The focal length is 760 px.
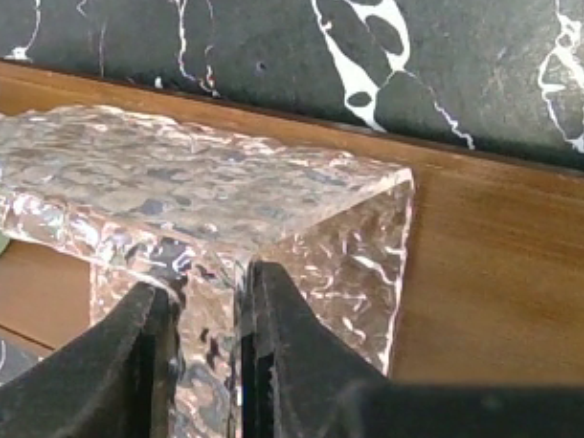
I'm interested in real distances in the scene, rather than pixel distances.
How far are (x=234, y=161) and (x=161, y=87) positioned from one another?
0.084 meters

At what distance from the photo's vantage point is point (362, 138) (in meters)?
0.193

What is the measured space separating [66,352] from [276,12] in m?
0.155

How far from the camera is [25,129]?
18.3cm

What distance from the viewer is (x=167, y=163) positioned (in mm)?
168

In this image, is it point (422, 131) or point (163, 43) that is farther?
point (163, 43)

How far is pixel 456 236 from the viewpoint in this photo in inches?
7.24

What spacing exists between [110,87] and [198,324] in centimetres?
12.6

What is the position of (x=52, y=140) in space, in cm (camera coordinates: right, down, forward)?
(-5.7, -1.9, 17.5)

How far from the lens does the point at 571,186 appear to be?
17.0cm

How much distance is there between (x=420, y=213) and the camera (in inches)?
7.36

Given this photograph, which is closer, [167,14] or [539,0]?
[539,0]

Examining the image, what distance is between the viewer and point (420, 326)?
0.193 m

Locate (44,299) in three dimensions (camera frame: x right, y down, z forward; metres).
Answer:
(-0.085, 0.028, 0.257)

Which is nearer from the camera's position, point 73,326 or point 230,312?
point 230,312

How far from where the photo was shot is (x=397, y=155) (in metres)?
0.188

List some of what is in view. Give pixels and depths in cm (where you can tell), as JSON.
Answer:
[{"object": "clear glass cup", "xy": [136, 184]}, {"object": "wooden tray", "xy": [558, 280], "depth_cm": 17.5}]

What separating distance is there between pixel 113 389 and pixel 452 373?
0.415ft
